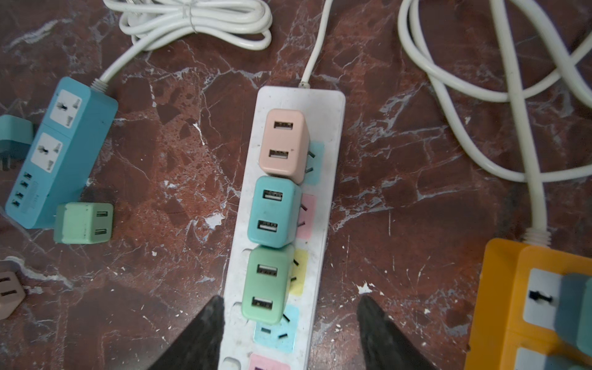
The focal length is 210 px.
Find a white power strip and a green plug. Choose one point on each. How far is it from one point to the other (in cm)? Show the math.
White power strip: at (321, 104), depth ≈ 17.7 cm
Green plug: at (83, 220), depth ≈ 21.8 cm
Difference in the image plane ≈ 26.1 cm
Depth difference = 21.8 − 17.7 = 4.1 cm
Total distance = √(difference in the image plane² + depth difference²) = √(26.1² + 4.1²) = 26.4 cm
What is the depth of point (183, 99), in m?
0.239
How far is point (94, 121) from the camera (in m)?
0.237
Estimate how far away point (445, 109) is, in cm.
18.2
